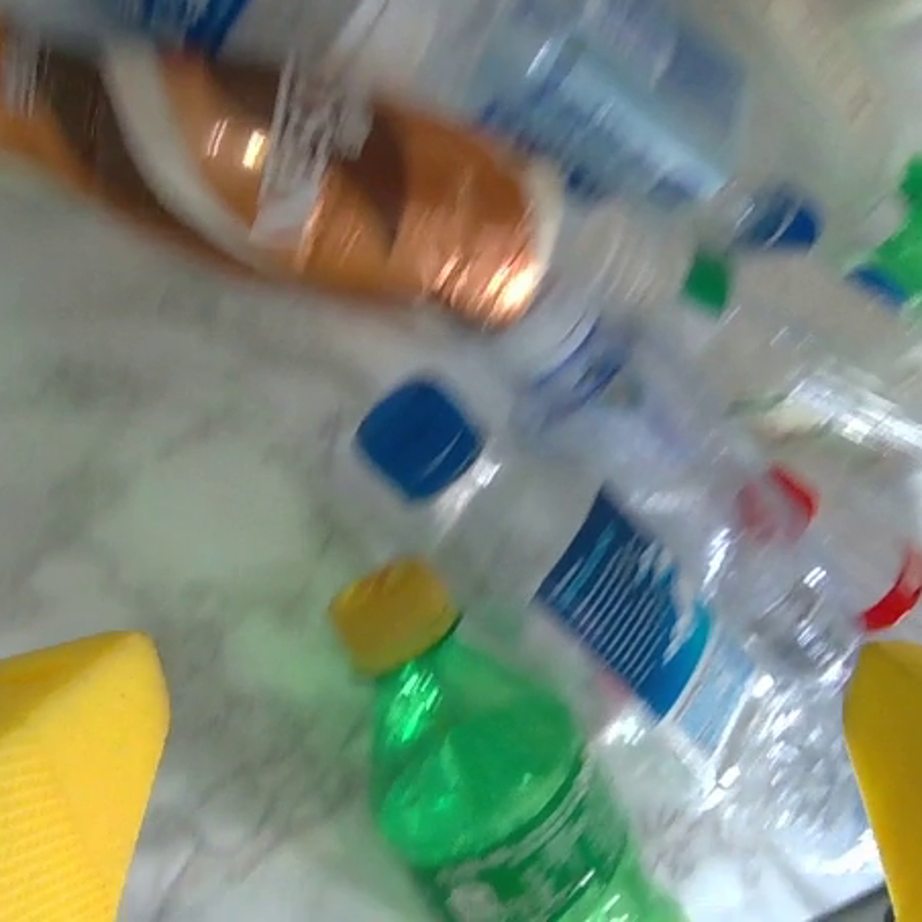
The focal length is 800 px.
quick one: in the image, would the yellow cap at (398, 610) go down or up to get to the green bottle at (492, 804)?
down
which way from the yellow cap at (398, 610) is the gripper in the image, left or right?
right
